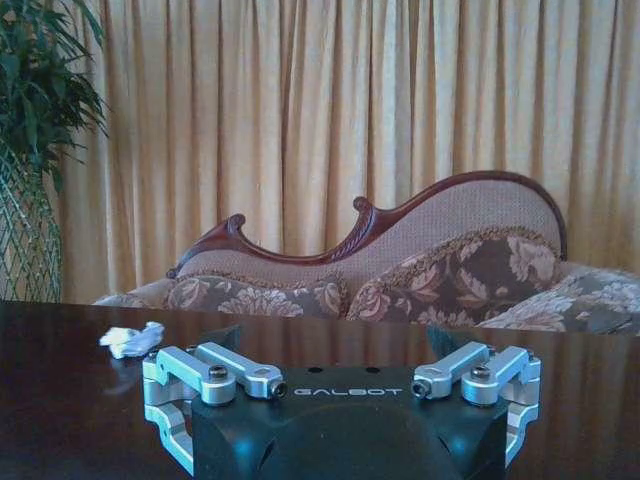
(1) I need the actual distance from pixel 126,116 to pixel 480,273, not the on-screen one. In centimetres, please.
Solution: about 218.4 centimetres
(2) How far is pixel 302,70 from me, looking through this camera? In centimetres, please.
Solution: about 219.6 centimetres
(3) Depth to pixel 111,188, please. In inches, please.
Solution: about 95.3 inches
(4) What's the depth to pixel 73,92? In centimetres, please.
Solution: about 179.6 centimetres
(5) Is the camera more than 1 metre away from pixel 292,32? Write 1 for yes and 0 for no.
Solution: 1
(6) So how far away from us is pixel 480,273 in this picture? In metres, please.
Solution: about 1.330 metres
